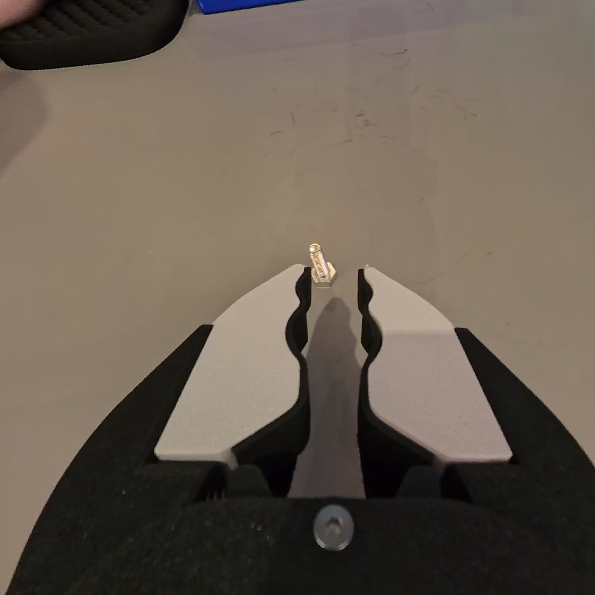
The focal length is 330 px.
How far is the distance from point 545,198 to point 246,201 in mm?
195

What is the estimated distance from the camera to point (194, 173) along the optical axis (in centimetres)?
25.6

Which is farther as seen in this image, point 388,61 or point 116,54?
point 116,54

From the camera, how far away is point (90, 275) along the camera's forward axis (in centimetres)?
23.4

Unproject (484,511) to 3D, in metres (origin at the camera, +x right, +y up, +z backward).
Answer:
(0.029, -0.032, -0.048)

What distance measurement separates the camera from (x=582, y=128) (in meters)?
0.206

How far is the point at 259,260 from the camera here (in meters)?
0.214

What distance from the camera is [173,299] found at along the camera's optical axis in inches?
8.44

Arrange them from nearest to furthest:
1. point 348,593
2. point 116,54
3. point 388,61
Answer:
point 348,593 → point 388,61 → point 116,54

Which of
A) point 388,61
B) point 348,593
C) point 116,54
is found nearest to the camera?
point 348,593

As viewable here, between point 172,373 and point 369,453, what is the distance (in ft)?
0.162

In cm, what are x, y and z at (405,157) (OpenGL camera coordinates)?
(7.8, 9.9, -22.5)

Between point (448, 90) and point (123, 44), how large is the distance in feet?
0.970

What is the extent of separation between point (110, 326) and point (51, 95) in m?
0.254

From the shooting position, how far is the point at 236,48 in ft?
1.025

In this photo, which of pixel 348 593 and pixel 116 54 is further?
pixel 116 54

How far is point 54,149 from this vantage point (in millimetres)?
295

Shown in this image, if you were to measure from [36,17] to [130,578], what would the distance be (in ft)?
1.634

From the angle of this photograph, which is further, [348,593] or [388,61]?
[388,61]

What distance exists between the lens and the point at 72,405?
19.9 cm

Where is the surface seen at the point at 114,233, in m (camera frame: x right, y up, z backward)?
(-0.122, 0.044, -0.245)

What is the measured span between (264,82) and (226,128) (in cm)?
5.9

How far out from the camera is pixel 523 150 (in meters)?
0.208
